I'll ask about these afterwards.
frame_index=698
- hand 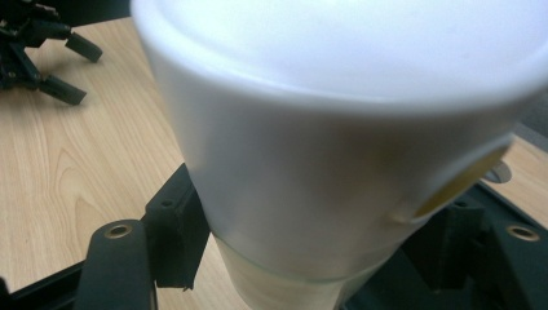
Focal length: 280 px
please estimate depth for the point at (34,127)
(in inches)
Approximately 12.4 inches.
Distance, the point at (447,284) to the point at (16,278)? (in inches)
Approximately 11.2 inches.
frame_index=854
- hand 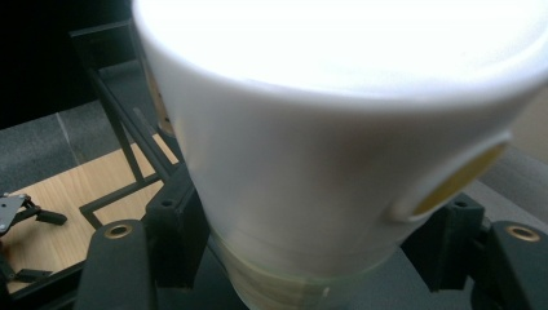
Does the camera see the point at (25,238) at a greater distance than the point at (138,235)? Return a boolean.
True
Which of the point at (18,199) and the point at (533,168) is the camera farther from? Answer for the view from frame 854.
The point at (533,168).
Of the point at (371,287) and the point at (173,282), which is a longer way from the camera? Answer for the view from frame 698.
The point at (371,287).
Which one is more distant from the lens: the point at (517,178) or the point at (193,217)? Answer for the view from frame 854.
The point at (517,178).
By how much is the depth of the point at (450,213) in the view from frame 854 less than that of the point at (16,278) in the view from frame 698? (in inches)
5.6 inches.
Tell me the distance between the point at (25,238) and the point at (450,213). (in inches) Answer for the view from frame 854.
Approximately 24.3 inches.
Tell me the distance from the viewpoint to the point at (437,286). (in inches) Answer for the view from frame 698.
Approximately 3.0 inches.
